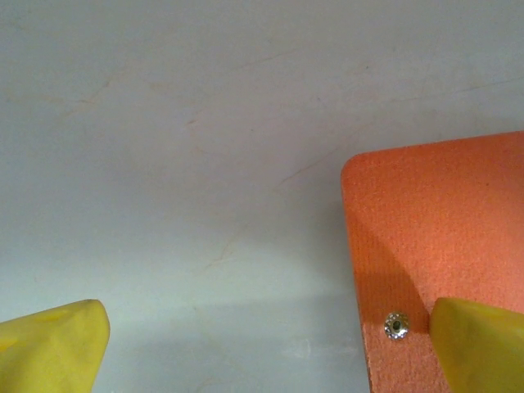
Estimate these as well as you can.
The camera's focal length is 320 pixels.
What's the distance from the claw tips to the small orange folding card holder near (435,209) (cm)? Roughly is fine. Answer: approximately 6 cm
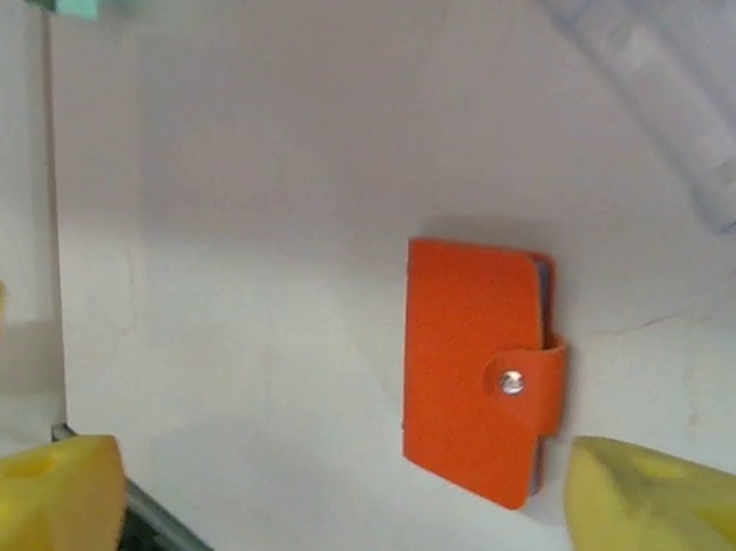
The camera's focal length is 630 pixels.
What's the distance from the claw tips to the orange cover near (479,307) (cm)? Roughly is fine. Answer: approximately 17 cm
